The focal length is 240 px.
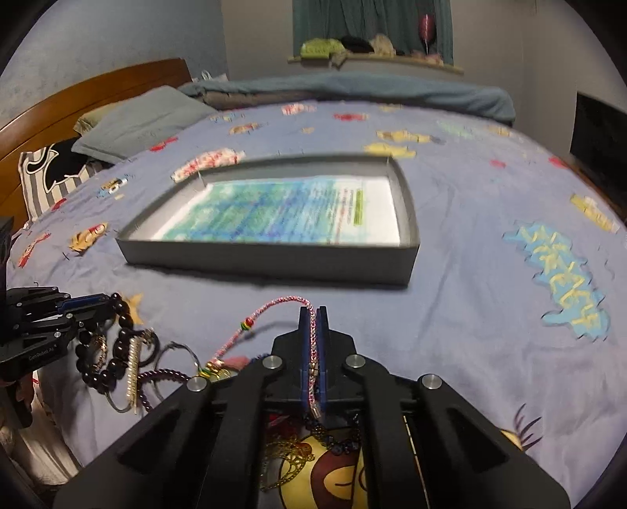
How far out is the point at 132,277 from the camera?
20.3 centimetres

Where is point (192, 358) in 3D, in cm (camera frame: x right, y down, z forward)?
(-7.9, 6.8, 13.8)

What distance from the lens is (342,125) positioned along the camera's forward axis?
0.574 meters

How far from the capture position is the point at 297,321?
15.1cm

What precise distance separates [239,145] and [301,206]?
1.235ft

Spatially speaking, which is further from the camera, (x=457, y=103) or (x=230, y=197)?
(x=457, y=103)

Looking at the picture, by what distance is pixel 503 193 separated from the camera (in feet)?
0.837

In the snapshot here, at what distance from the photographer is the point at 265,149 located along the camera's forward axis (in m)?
0.466

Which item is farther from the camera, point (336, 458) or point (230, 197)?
point (230, 197)

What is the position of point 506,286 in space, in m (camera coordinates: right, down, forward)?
(0.157, 0.024, 0.146)

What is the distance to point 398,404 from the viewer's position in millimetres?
57

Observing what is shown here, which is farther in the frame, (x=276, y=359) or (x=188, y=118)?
(x=188, y=118)

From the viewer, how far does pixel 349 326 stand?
0.468 ft

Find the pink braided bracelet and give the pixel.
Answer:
(271, 303)

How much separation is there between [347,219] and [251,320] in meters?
0.136

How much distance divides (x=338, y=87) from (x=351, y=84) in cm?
6.6

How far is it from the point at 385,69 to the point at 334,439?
2431 mm

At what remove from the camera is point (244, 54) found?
1697 millimetres
